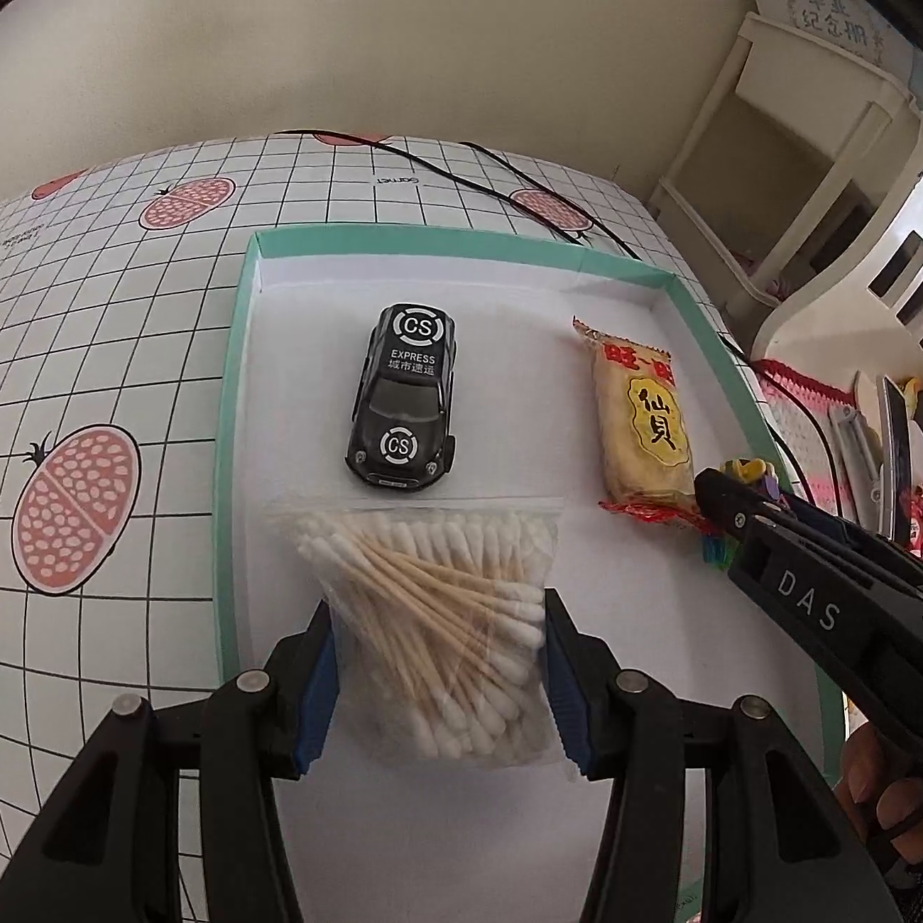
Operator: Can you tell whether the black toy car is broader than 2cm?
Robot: Yes.
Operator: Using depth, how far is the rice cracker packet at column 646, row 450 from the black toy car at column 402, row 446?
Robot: 8.8cm.
